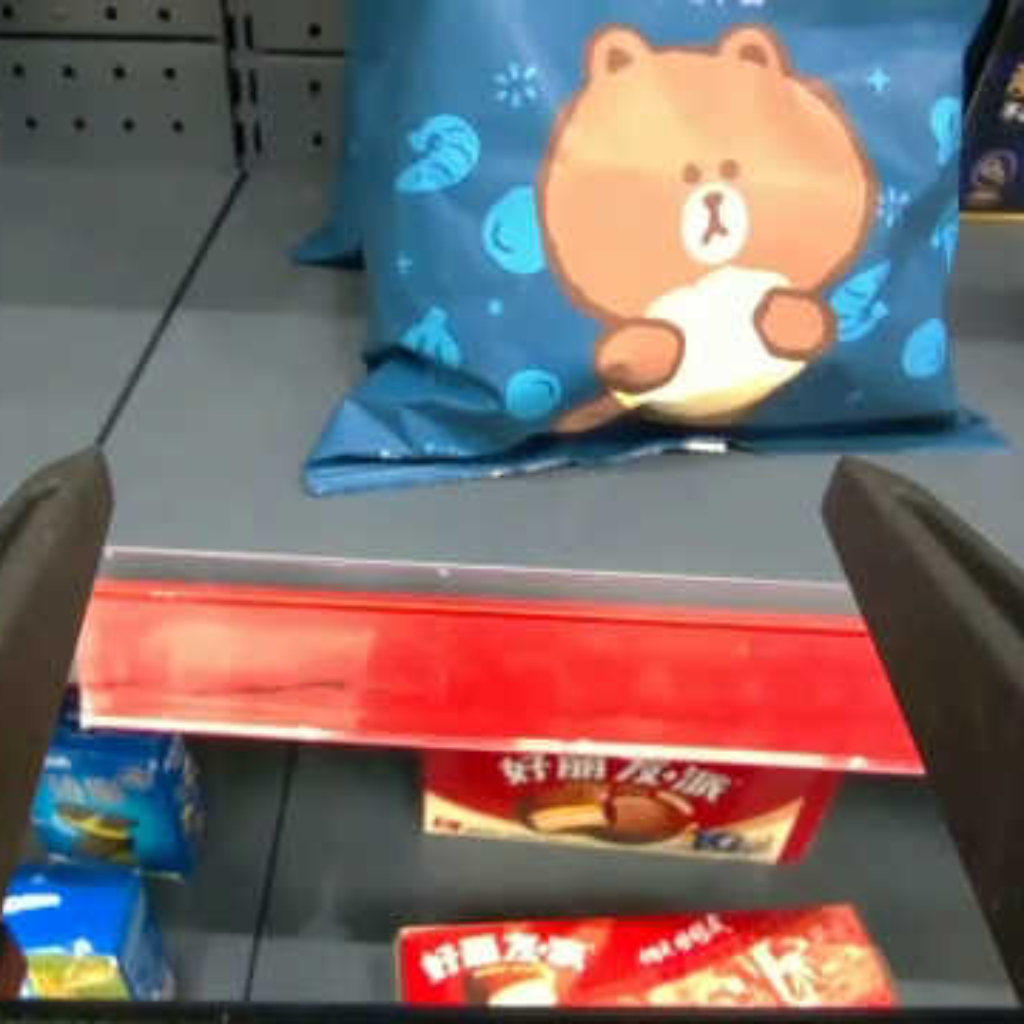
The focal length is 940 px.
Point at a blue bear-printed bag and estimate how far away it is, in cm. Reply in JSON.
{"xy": [644, 217], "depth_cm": 20.9}
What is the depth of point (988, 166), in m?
0.38
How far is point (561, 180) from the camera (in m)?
0.21
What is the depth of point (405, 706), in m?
0.23
